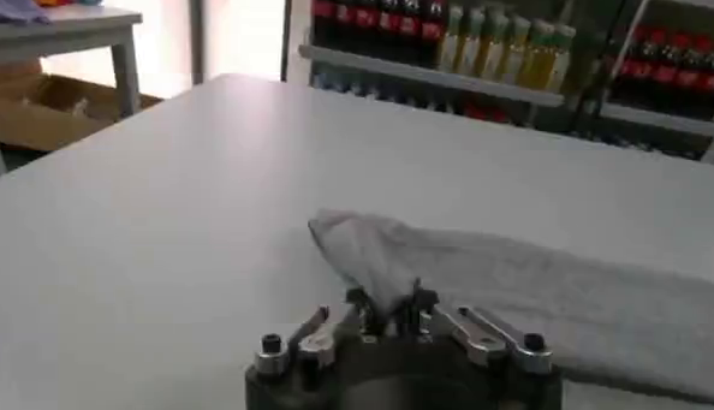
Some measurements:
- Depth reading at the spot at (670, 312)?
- 248 mm
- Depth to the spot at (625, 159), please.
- 559 mm
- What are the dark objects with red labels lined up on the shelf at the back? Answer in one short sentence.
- They are bottles of a dark drink.
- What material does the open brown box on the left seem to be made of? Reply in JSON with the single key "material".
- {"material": "cardboard"}
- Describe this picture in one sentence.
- A robot gripper holds the end of a piece of grey cloth on a pale table, with shelves of bottled drinks in the background.
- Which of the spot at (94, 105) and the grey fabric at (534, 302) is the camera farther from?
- the spot at (94, 105)
